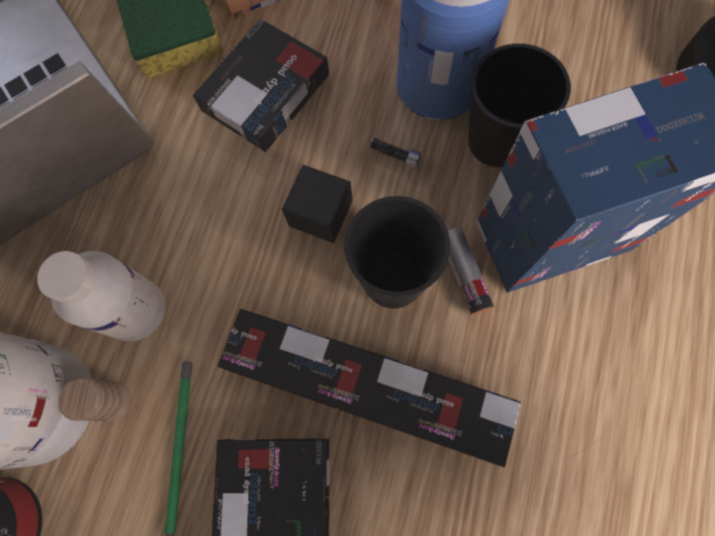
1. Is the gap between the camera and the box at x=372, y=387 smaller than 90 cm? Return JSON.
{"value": true}
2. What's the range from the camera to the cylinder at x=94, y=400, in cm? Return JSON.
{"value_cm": 35.8}
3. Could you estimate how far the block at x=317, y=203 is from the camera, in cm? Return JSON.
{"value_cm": 40.2}
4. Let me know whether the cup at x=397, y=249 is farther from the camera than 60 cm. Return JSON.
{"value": false}
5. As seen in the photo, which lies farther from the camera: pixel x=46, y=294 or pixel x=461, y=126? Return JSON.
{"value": "pixel x=461, y=126"}
